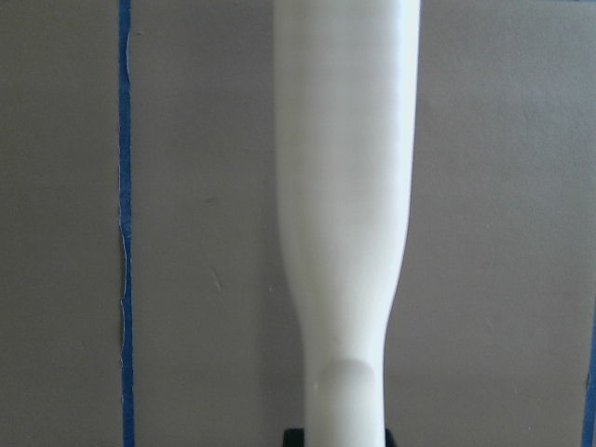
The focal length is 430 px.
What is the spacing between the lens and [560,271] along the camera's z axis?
366 mm

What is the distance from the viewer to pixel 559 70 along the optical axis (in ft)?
1.15

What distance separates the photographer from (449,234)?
0.36 meters

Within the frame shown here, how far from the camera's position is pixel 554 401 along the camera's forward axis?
1.237 feet

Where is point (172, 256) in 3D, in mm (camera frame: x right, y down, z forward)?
(-107, 29, 366)

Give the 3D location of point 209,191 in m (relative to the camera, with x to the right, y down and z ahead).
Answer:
(-0.075, -0.026, 0.360)

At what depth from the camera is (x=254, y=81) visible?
1.152 feet

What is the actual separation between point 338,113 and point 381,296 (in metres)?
0.06

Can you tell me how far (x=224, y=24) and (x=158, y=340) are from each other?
270 mm

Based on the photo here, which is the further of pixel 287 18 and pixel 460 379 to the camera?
pixel 460 379

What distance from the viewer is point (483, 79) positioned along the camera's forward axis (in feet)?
1.15

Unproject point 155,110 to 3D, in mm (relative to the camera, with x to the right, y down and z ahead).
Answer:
(-118, -92, 354)

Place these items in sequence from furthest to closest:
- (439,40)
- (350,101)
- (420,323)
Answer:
(420,323)
(439,40)
(350,101)

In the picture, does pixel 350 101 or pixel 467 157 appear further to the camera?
pixel 467 157

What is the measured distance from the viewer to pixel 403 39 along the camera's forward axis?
5.62 inches

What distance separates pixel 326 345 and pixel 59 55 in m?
0.34

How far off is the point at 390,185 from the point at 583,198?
0.30 metres

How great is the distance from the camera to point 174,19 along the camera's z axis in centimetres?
34.6

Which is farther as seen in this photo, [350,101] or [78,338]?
[78,338]

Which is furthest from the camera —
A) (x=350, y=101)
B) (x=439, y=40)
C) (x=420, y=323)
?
(x=420, y=323)

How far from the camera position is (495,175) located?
35.8 cm

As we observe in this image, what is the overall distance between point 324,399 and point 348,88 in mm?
97

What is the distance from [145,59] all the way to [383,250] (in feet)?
0.97
